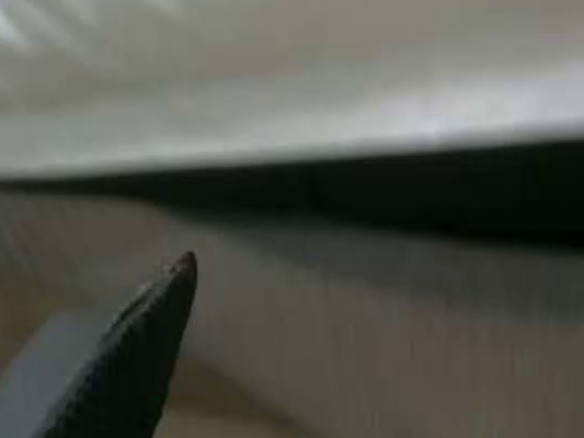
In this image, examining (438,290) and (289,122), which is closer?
(289,122)

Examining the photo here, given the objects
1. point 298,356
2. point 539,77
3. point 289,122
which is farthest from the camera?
point 298,356

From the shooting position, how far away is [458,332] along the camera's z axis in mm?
348

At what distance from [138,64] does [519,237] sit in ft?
0.743

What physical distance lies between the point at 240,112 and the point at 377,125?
74 mm

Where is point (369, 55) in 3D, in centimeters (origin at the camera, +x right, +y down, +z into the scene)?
(3.7, -5.7, 25.0)

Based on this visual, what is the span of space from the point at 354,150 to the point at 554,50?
9.8cm

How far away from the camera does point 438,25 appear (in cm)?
23.0

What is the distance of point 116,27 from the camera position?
288 mm

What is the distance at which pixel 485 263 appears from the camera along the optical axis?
32.1 centimetres

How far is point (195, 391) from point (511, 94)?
444mm

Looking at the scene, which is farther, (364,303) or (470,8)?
(364,303)

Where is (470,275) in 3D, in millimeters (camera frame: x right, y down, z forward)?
(114, 27, 327)

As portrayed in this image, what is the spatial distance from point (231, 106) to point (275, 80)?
0.093 ft

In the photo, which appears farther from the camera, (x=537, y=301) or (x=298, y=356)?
(x=298, y=356)

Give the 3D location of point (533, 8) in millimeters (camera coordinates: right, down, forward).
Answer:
(99, -65, 210)

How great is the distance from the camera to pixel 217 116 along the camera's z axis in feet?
0.963

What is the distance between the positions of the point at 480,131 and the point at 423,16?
4.5 cm

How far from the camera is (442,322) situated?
0.351 m

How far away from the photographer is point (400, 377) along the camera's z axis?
0.395 meters

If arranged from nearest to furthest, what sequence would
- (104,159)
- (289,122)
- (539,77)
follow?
(539,77)
(289,122)
(104,159)

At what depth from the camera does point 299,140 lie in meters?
0.274

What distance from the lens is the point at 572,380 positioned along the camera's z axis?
332 mm
